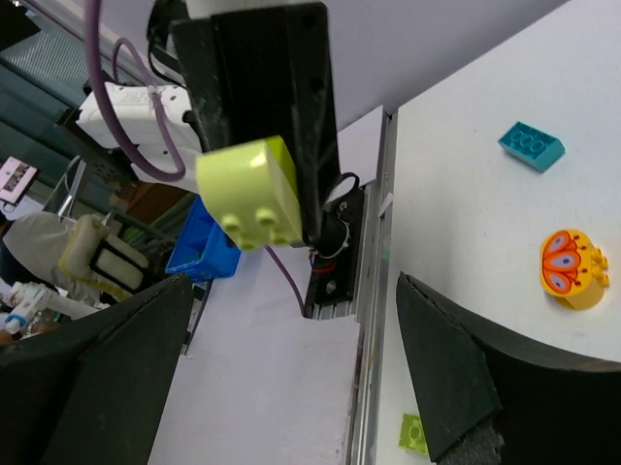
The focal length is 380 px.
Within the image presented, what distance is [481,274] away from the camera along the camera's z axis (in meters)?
0.405

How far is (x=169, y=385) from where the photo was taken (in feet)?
0.407

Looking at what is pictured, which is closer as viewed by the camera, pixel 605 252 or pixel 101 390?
pixel 101 390

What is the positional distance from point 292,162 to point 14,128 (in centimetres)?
463.6

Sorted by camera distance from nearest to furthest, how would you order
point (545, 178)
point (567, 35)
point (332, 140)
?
point (332, 140) < point (545, 178) < point (567, 35)

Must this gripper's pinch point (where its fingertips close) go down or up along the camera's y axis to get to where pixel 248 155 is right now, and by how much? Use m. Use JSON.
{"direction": "up", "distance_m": 0.050}

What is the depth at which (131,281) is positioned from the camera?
224.0 centimetres

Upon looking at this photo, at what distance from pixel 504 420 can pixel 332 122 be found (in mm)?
196

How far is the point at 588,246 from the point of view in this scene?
309 millimetres

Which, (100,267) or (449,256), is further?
(100,267)

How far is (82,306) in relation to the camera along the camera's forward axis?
1.062 m

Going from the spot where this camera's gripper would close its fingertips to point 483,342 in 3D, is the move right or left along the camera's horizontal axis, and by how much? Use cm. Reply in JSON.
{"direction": "right", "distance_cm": 4.4}

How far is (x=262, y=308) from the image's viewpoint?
69.7 centimetres

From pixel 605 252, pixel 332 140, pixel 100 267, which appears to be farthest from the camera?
pixel 100 267

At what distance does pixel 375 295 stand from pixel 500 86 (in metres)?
0.337

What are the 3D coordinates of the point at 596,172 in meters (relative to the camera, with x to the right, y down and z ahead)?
(0.277, -0.063, 0.365)

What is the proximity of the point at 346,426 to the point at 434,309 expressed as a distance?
37.9 centimetres

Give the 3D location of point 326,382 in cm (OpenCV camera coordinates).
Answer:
(2.0, 18.6, 48.8)

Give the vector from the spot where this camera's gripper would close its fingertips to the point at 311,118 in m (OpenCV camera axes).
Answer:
(0.007, -0.079, 0.049)

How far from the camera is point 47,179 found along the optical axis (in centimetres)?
371.3

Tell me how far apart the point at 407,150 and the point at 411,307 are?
523 mm

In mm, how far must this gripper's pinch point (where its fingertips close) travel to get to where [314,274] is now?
462

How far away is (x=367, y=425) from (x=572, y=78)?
46.3 centimetres

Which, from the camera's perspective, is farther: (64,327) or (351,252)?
(351,252)

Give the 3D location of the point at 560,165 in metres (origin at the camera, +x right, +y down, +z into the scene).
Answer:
(0.263, -0.077, 0.397)

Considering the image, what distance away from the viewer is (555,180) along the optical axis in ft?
1.287

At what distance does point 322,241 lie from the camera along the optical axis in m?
0.562
